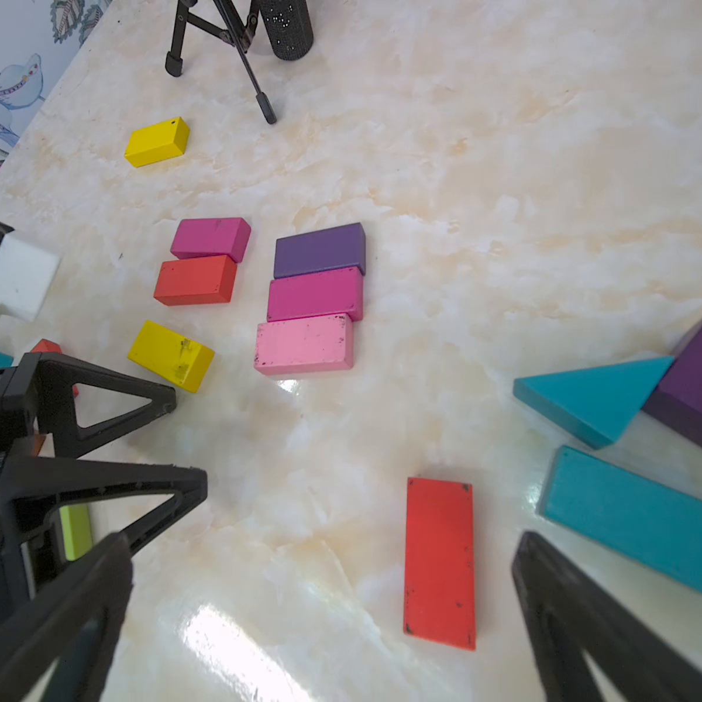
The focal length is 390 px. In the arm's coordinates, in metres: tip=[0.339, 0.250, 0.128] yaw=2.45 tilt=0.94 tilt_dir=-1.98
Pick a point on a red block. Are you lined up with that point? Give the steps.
Red block: pixel (441, 503)
Going straight down, the gripper lands at: (405, 546)
Gap right in the image ≈ 0.021 m
Gap up in the image ≈ 0.017 m
Image right, in the arm's axes = (cos(yaw), sin(yaw)) = (cos(2.45), sin(2.45)) = (-0.770, 0.638)
Image up, in the arm's axes = (-sin(yaw), cos(yaw)) = (-0.638, -0.770)
Move = gap right × image right + gap up × image up = 0.021 × (-0.770, 0.638) + 0.017 × (-0.638, -0.770) = (-0.027, 0.000) m
Goal = tip + move = (0.339, 0.250) + (-0.027, 0.000) = (0.312, 0.250) m
Length of the move = √((-0.027)² + 0.000²) = 0.027 m
Lined up (within 0.02 m)? 0.027 ≥ 0.02, so no
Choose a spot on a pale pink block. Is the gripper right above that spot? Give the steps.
Pale pink block: pixel (308, 344)
Going straight down, the gripper lands at: (405, 546)
Gap right in the image ≈ -0.047 m
Gap up in the image ≈ 0.100 m
Image right, in the arm's axes = (cos(yaw), sin(yaw)) = (cos(2.45), sin(2.45)) = (-0.770, 0.638)
Image up, in the arm's axes = (-sin(yaw), cos(yaw)) = (-0.638, -0.770)
Move = gap right × image right + gap up × image up = -0.047 × (-0.770, 0.638) + 0.100 × (-0.638, -0.770) = (-0.028, -0.107) m
Goal = tip + move = (0.339, 0.250) + (-0.028, -0.107) = (0.311, 0.143) m
Length of the move = √((-0.028)² + (-0.107)²) = 0.111 m
Lined up (within 0.02 m)? 0.111 ≥ 0.02, so no
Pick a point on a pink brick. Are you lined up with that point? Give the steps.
Pink brick: pixel (207, 237)
Going straight down, the gripper lands at: (405, 546)
Gap right in the image ≈ -0.132 m
Gap up in the image ≈ 0.194 m
Image right, in the arm's axes = (cos(yaw), sin(yaw)) = (cos(2.45), sin(2.45)) = (-0.770, 0.638)
Image up, in the arm's axes = (-sin(yaw), cos(yaw)) = (-0.638, -0.770)
Move = gap right × image right + gap up × image up = -0.132 × (-0.770, 0.638) + 0.194 × (-0.638, -0.770) = (-0.022, -0.234) m
Goal = tip + move = (0.339, 0.250) + (-0.022, -0.234) = (0.317, 0.016) m
Length of the move = √((-0.022)² + (-0.234)²) = 0.235 m
Lined up (within 0.02 m)? 0.235 ≥ 0.02, so no
